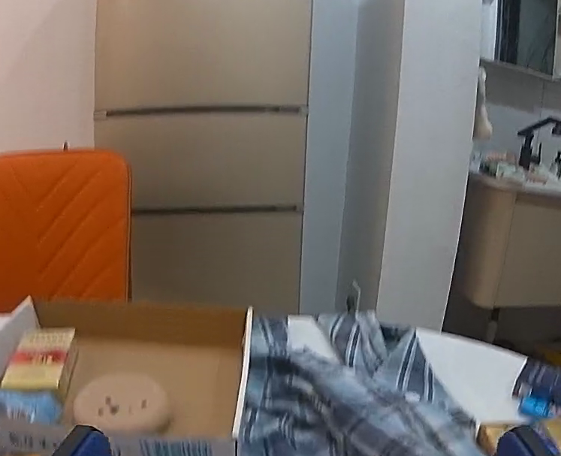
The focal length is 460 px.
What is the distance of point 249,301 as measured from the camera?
3.919 feet

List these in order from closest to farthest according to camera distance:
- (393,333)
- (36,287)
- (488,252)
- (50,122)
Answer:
(393,333)
(36,287)
(488,252)
(50,122)

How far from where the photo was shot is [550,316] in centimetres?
189.7

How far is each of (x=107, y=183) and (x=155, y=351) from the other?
343mm

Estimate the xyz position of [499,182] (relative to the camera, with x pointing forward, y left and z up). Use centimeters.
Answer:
(124.1, -63.5, 14.8)

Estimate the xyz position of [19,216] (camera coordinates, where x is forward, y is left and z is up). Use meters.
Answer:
(0.695, 0.441, 0.033)

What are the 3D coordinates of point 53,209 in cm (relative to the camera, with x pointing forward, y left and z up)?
(68.6, 36.7, 4.0)

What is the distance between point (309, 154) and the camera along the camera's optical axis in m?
1.631

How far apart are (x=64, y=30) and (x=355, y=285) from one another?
53.91 inches

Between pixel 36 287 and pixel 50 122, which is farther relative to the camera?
pixel 50 122

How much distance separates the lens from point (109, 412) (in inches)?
12.33

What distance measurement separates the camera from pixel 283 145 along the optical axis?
1102 millimetres

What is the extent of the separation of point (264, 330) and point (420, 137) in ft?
2.925

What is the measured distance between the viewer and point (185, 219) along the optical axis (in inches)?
43.96

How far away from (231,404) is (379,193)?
1.041 meters

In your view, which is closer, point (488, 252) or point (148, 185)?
point (148, 185)

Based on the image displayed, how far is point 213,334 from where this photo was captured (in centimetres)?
44.1

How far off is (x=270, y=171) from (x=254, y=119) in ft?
0.439

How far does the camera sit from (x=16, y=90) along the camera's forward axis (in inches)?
56.39

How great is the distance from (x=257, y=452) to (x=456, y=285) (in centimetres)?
130.8

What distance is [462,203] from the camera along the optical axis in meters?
1.269

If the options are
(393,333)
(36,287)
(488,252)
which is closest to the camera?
(393,333)

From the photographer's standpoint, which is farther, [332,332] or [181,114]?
[181,114]
